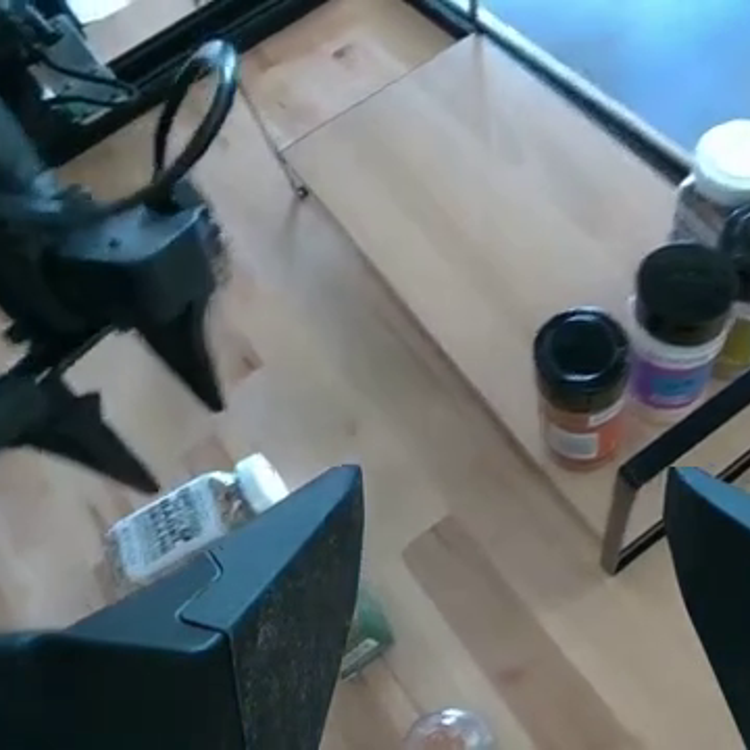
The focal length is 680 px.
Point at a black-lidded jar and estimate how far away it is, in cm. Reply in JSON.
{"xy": [684, 294], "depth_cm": 29.9}
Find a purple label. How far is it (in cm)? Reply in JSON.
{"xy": [665, 388], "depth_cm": 34.8}
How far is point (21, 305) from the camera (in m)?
0.300
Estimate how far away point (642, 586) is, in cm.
39.3
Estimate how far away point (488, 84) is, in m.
0.541
